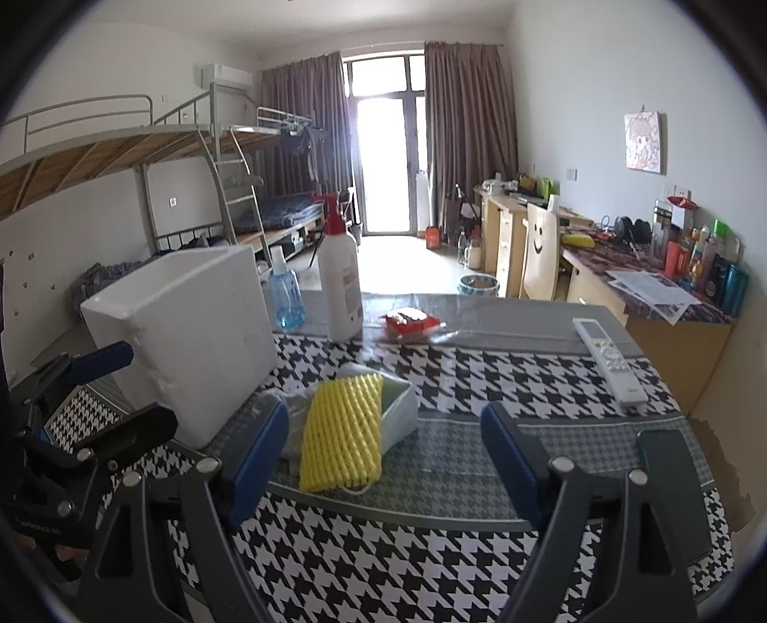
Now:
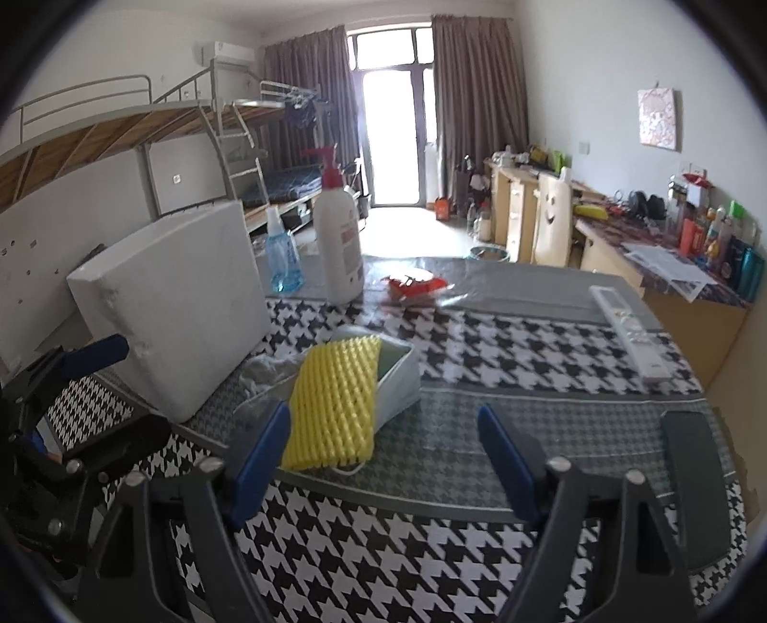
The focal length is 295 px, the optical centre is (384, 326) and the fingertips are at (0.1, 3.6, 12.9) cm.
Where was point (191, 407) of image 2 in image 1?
[207, 436]
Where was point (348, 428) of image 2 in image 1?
[360, 454]
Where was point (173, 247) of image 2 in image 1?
[192, 289]
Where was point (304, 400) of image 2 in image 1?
[317, 430]
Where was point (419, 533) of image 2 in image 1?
[420, 542]
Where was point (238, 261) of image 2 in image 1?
[250, 302]
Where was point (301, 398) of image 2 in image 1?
[315, 428]
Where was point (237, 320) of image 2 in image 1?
[248, 357]
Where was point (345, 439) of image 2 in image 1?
[357, 463]
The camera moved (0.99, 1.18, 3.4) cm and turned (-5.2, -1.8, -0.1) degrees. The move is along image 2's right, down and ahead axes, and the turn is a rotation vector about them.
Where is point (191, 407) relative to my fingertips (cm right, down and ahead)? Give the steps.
In image 1: (207, 436)
Lens distortion: too large to triangulate
Depth ≈ 23.0 cm
Right of the camera ≈ -18.5 cm
Down from the camera ≈ 7.7 cm
Offset = (right, down, depth) - fingertips = (-18.5, 7.7, 23.0) - (0.1, 3.6, 12.9) = (-18.6, 4.1, 10.1) cm
If I closed now, would that point be between the fingertips? no
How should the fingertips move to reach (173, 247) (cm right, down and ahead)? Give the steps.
In image 1: (192, 289)
Lens distortion: too large to triangulate
Depth ≈ 19.3 cm
Right of the camera ≈ -17.6 cm
Down from the camera ≈ -6.7 cm
Offset = (right, down, depth) - fingertips = (-17.6, -6.7, 19.3) - (0.1, 3.6, 12.9) = (-17.7, -10.3, 6.4) cm
If I closed now, would that point be between the fingertips? no
